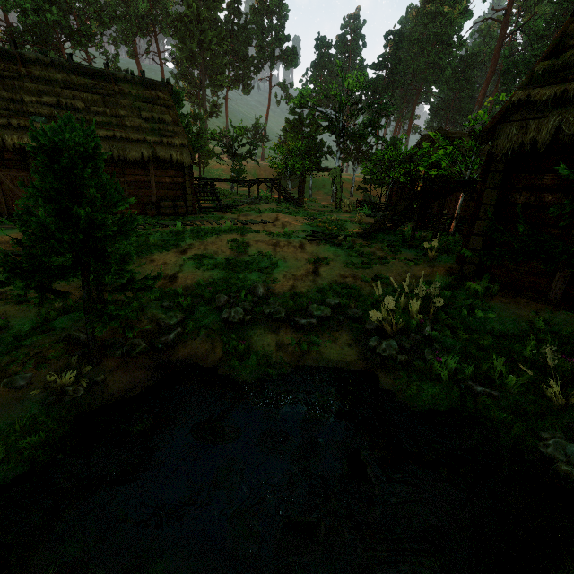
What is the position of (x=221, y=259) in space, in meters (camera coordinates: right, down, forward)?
(-2.18, -0.92, 9.64)

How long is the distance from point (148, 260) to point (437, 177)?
1679 centimetres

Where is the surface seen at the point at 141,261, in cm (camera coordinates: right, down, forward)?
(-465, -82, 916)

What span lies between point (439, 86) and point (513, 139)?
227 feet

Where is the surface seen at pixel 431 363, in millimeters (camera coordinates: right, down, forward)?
(2701, 1430, 5352)

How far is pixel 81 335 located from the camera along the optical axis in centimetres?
530

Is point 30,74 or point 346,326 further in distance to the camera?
point 30,74

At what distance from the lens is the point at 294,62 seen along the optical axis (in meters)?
51.5

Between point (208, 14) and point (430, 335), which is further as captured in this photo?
point (208, 14)

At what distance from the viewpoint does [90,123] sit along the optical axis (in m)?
14.6

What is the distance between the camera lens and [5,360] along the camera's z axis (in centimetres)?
487

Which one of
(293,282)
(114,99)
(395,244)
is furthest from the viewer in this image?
(114,99)

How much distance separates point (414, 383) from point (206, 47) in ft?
188

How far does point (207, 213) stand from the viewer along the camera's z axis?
18.9 metres

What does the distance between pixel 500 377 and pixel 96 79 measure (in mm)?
22485

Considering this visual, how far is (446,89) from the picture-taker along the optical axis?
5347 centimetres

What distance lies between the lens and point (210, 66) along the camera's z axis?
159 feet

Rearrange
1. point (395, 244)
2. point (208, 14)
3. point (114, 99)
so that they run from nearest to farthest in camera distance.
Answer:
point (395, 244), point (114, 99), point (208, 14)

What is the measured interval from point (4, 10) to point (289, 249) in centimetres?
4439

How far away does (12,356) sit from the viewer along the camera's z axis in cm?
481

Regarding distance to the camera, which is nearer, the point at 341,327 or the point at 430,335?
the point at 430,335

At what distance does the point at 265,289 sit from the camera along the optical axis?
288 inches

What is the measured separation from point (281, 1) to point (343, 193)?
33.0m
